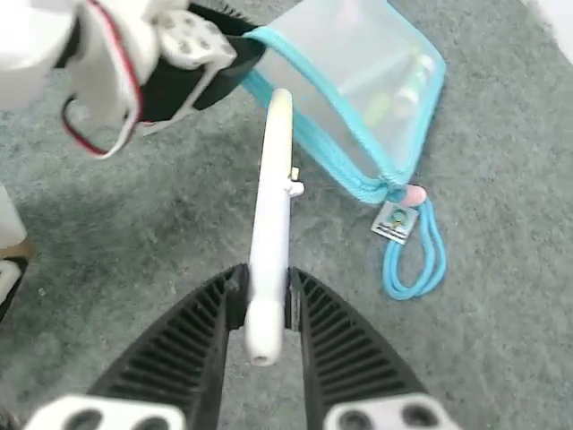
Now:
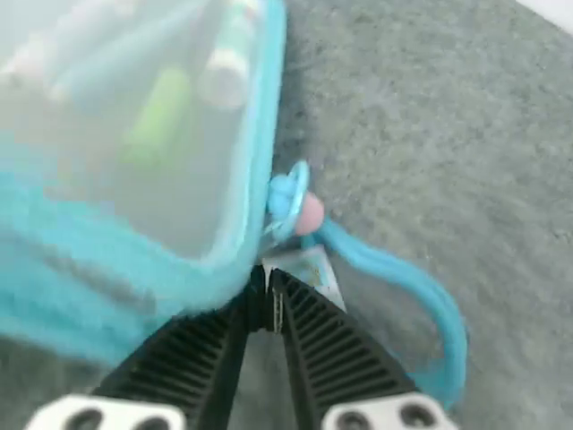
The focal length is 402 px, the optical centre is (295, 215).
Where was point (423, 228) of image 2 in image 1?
[469, 210]
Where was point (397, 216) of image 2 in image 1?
[457, 198]
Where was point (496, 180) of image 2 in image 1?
[522, 199]
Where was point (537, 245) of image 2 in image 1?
[529, 242]
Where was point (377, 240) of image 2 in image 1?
[442, 206]
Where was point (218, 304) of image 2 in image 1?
[374, 202]
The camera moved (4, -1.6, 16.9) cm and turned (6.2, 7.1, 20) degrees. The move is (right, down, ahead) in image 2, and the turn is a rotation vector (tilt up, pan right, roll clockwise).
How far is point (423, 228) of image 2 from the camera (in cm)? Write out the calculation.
Match in image 1: (469, 210)
Lens distortion: small
Corrected for the turn = (469, 210) rotated by (-6.2, -7.1, -20) degrees = (409, 204)
Parallax in y = 204 − 228 = -24 px
Pixels from centre = 204 − 215 = -11 px
Depth = (focal length × move down − pixels from centre × move ahead) / parallax = (402 × (-1.6) − (-11) × 16.9) / (-24) = (-643.2 − (-185.9)) / (-24) = -457.3 / (-24) = 19.1 cm
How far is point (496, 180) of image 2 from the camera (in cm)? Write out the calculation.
Match in image 1: (522, 199)
Lens distortion: small
Corrected for the turn = (522, 199) rotated by (-6.2, -7.1, -20) degrees = (449, 178)
Parallax in x = 449 − 496 = -47 px
Pixels from centre = 449 − 295 = 154 px
Depth = (focal length × move right − pixels from centre × move ahead) / parallax = (402 × 4 − 154 × 16.9) / (-47) = (1608 − 2602.6) / (-47) = -994.6 / (-47) = 21.2 cm
